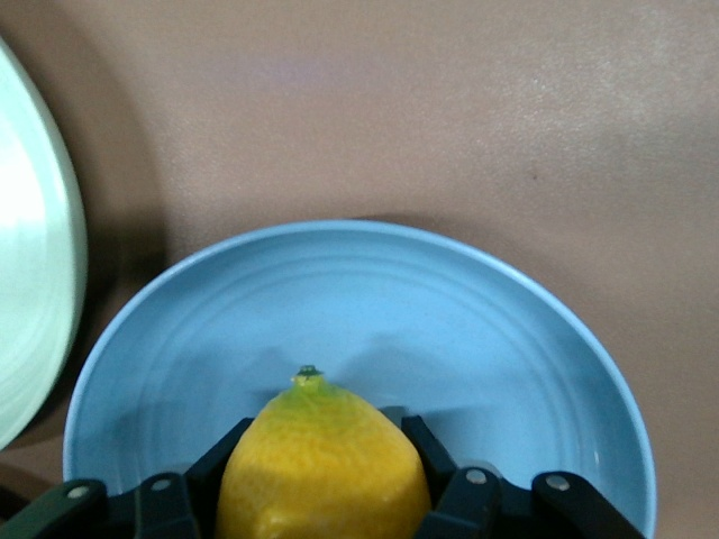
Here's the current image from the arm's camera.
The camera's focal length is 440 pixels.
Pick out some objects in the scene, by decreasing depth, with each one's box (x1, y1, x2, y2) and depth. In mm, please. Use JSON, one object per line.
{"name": "light green plate", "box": [0, 38, 88, 449], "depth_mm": 150}
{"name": "blue plate", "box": [64, 221, 656, 537], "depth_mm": 149}

